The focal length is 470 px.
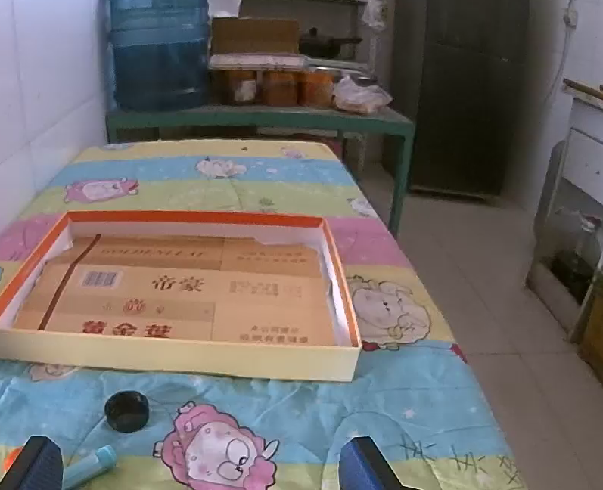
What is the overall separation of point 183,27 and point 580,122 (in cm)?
121.5

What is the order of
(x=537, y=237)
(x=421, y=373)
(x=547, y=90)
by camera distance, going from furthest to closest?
(x=547, y=90) > (x=537, y=237) > (x=421, y=373)

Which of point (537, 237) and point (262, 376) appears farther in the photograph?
point (537, 237)

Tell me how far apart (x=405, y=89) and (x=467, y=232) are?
0.742 metres

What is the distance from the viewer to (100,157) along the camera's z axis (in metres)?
0.804

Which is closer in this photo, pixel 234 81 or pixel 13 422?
pixel 13 422

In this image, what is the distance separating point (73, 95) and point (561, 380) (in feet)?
4.699

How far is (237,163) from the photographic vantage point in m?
0.790

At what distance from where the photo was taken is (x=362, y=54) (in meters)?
2.235

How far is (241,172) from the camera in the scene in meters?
0.748

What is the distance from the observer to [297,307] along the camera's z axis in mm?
418

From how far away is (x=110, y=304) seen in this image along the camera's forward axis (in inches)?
15.25

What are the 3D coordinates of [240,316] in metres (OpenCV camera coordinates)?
(-0.052, 0.061, 0.396)

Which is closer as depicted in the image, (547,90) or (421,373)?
(421,373)

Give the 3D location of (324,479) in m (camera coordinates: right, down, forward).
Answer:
(0.019, 0.143, 0.264)

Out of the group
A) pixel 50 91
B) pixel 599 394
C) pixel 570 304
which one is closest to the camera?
pixel 50 91

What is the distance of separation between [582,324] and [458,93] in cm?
125.9

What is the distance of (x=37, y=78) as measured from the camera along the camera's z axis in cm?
64.7

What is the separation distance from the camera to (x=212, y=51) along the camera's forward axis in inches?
47.44

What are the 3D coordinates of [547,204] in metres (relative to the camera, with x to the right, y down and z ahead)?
(0.988, -0.193, 1.679)

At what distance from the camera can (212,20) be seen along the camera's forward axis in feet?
3.868

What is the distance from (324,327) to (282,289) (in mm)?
62

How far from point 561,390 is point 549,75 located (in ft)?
5.398
